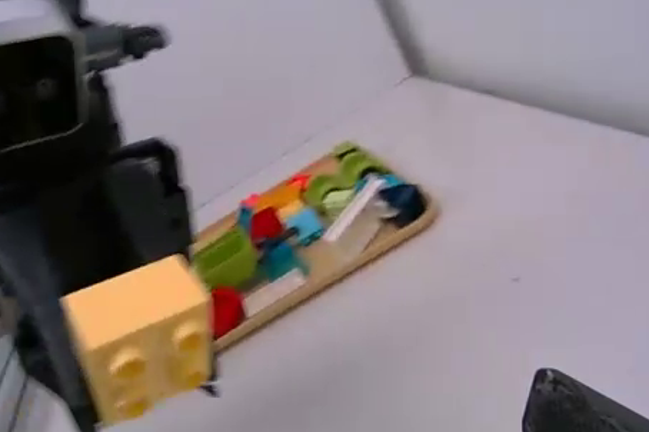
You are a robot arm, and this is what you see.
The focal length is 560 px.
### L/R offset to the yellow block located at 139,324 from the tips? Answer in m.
0.027 metres left

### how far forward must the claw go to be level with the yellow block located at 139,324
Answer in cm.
3.7 centimetres

